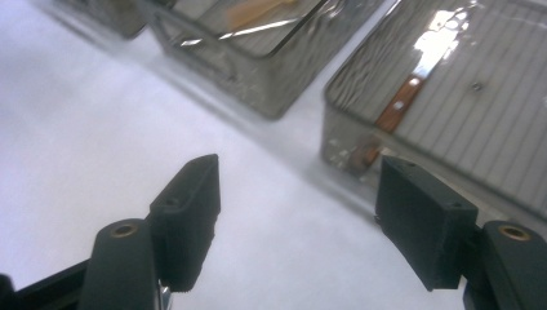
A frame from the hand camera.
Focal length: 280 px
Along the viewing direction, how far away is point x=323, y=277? 18.7 centimeters.
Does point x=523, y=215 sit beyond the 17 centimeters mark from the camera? No.
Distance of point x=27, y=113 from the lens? 26.8 centimeters.
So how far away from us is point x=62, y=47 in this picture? 30.1 centimeters.
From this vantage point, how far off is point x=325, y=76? 25.5 centimeters.
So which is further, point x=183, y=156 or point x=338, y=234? Point x=183, y=156.
